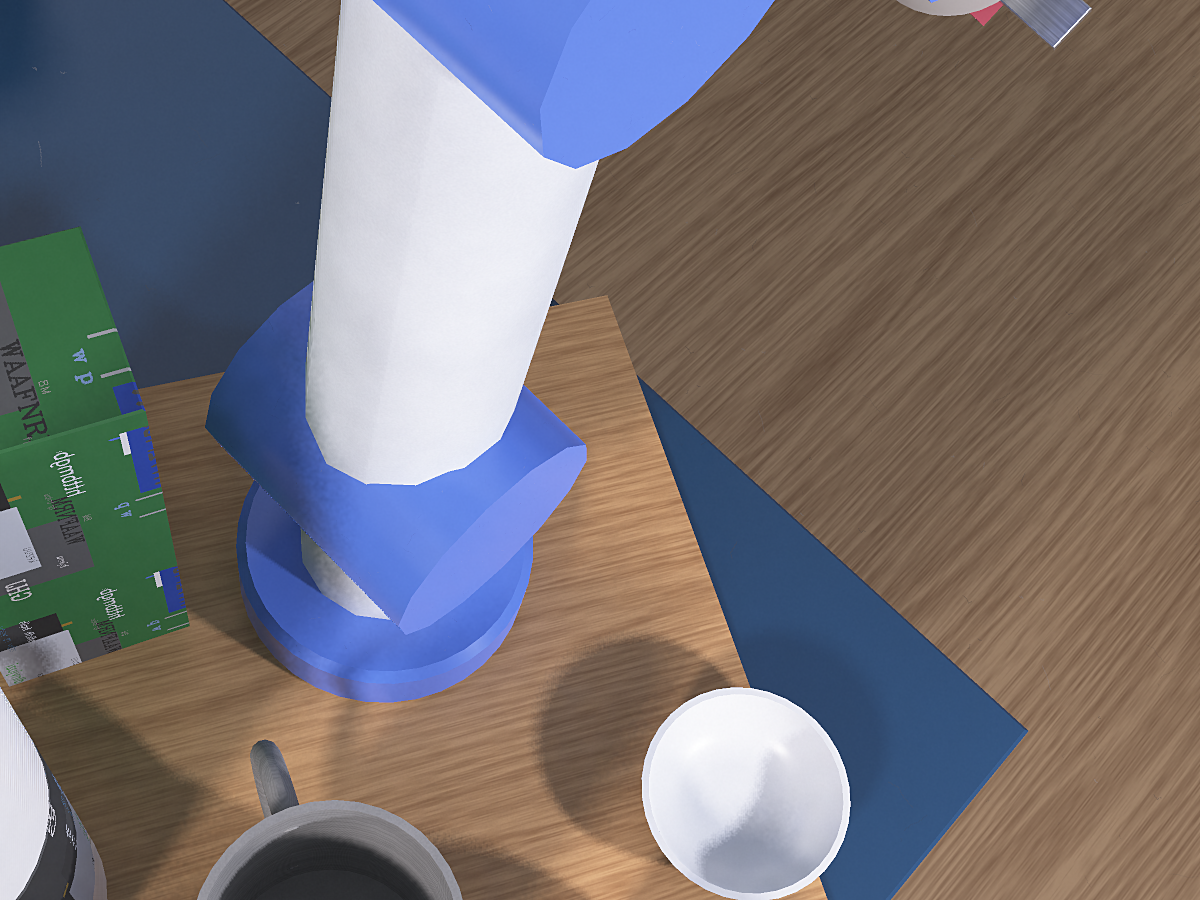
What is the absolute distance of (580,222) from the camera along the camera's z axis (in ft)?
5.350

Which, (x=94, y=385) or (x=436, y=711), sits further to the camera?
(x=436, y=711)

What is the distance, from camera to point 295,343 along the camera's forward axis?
0.540 metres

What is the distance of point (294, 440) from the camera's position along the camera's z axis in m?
0.541

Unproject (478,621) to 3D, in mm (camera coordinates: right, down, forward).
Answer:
(-50, 70, 651)

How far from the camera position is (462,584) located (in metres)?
0.581

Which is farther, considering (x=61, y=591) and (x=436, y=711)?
(x=436, y=711)

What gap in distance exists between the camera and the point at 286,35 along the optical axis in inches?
65.73

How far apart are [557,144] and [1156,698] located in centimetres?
132.9

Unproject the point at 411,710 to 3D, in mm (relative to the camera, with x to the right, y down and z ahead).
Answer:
(-79, 110, 666)

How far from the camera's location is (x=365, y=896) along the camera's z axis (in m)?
0.627

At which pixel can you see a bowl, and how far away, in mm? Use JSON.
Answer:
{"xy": [745, 794], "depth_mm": 671}

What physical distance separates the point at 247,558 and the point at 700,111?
1.175m

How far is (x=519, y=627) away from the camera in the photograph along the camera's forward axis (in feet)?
2.263

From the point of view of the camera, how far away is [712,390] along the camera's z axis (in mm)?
1572

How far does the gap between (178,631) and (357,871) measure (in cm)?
12.7

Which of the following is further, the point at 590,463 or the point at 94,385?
the point at 590,463

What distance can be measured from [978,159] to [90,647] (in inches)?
52.65
